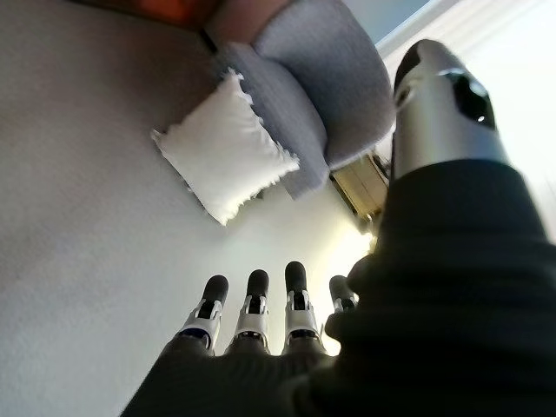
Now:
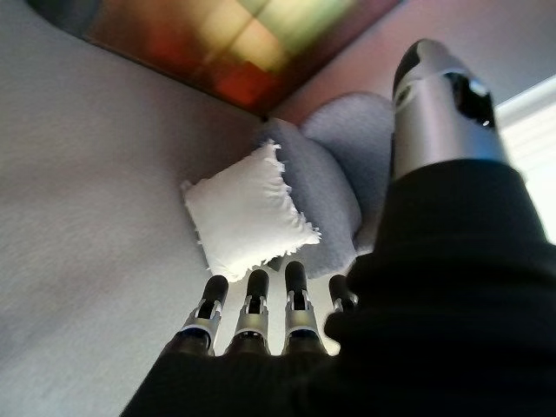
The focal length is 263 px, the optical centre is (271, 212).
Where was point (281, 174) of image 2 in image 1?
[251, 106]
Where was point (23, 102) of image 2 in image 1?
out of view
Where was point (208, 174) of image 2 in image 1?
[172, 115]
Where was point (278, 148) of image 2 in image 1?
[241, 78]
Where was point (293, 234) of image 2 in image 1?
[275, 166]
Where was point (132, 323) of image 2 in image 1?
[162, 272]
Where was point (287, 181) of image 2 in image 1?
[257, 112]
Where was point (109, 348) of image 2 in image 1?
[153, 295]
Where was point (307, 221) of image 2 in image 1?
[284, 149]
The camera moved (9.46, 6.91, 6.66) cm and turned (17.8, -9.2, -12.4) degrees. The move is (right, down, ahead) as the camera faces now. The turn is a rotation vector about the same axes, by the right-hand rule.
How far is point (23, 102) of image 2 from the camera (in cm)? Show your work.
In image 1: out of view, so can't triangulate
Depth: about 66.7 cm
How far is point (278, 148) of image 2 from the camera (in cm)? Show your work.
In image 1: (241, 78)
Lens distortion: small
Corrected for the turn = (241, 78) rotated by (-17.8, 9.2, 12.4) degrees = (303, 170)
Disparity in x = 303 - 278 = 25 px
Pixels from centre = 303 - 271 = 32 px
Depth = (focal length * move right - pixels from centre * move ahead) / disparity = (263 * 9.46 - 32 * 6.66) / 25 = (2487.98 - 213.12) / 25 = 2274.86 / 25 = 91.0 cm
